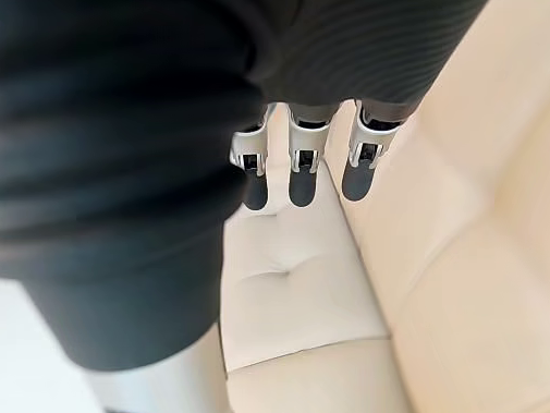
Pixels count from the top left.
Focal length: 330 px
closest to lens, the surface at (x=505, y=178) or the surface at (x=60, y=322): the surface at (x=60, y=322)
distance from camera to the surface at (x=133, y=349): 61 mm
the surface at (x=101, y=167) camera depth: 48 mm
